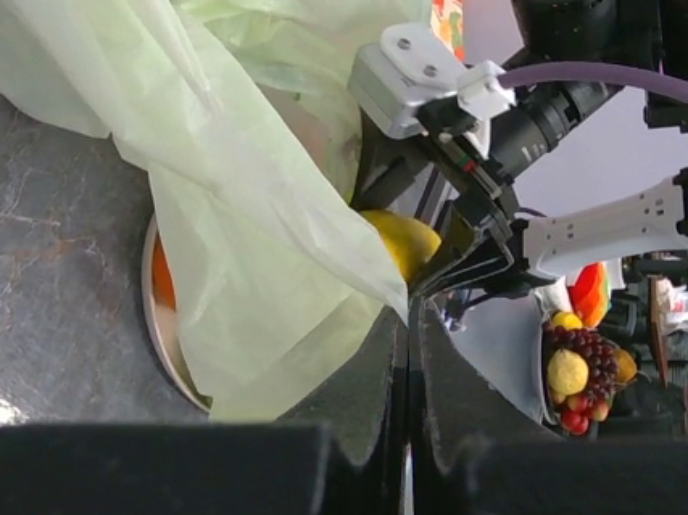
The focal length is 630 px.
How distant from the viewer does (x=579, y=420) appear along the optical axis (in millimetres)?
1144

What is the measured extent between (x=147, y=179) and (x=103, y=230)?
0.155 ft

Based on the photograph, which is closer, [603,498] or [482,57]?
[603,498]

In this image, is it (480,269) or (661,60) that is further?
(480,269)

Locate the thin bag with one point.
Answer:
(261, 150)

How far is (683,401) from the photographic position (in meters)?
4.052

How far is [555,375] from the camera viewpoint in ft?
3.591

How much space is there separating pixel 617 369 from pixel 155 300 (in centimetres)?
94.6

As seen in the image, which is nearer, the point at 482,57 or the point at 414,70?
the point at 414,70

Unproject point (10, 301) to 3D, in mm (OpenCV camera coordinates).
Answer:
(-170, 22, 344)

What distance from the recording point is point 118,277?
15.78 inches

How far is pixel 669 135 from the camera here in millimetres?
897

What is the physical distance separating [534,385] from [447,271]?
84.8cm

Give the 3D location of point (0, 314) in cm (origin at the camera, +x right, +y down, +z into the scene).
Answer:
(-17.2, 2.8, 33.9)

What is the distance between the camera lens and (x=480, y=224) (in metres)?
0.319

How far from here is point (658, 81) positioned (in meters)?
0.289

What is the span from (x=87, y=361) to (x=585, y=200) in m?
0.875

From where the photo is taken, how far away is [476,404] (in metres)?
0.086
